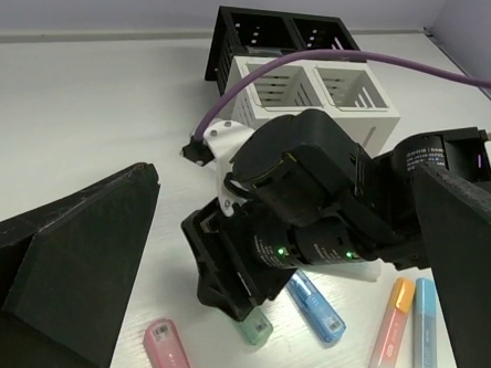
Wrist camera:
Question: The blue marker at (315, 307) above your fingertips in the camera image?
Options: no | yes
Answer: no

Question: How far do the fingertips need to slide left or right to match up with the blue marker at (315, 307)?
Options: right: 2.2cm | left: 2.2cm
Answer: right: 2.2cm

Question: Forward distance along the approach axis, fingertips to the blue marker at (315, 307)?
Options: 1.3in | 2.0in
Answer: 2.0in

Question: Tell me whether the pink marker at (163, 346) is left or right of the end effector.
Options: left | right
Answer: left

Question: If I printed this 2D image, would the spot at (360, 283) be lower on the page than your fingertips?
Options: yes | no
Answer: yes

